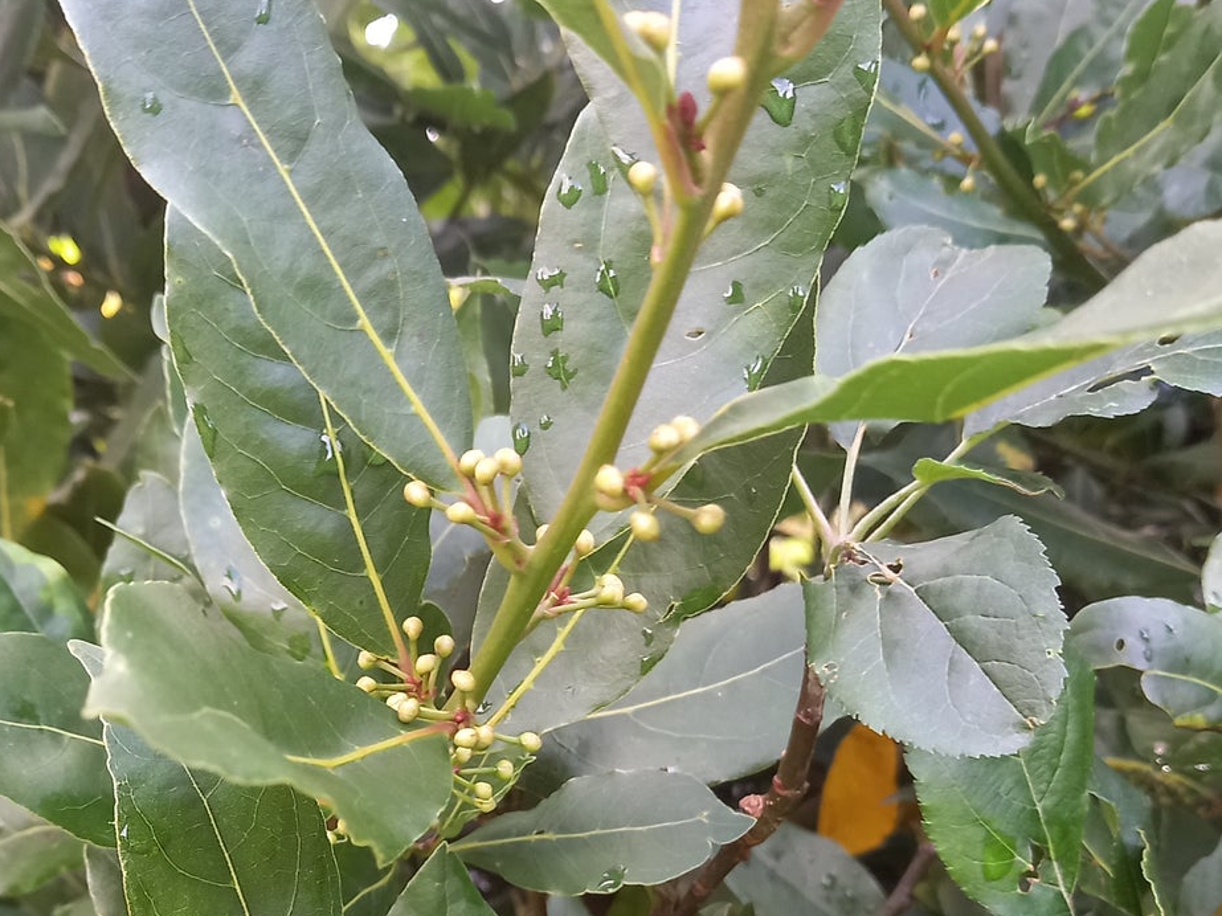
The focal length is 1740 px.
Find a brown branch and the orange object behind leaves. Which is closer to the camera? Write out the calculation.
Brown branch: pixel (746, 841), depth ≈ 25.4 cm
Orange object behind leaves: pixel (861, 792), depth ≈ 38.1 cm
Compare the depths: 25.4 < 38.1
Answer: brown branch
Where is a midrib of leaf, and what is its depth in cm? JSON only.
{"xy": [277, 164], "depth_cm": 20.0}
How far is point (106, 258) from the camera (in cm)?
45.7
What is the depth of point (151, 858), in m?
0.208
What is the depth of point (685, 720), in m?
0.254
